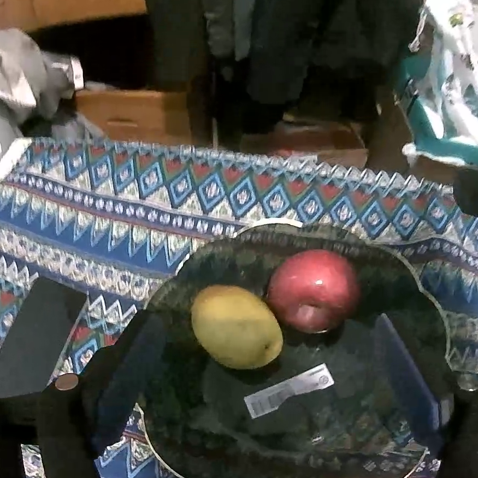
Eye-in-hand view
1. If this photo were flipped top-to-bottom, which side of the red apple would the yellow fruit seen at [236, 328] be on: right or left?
left
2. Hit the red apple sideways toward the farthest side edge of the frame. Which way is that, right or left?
left
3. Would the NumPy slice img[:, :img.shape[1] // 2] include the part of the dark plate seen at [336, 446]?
no
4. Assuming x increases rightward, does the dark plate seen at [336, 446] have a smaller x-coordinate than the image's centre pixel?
no
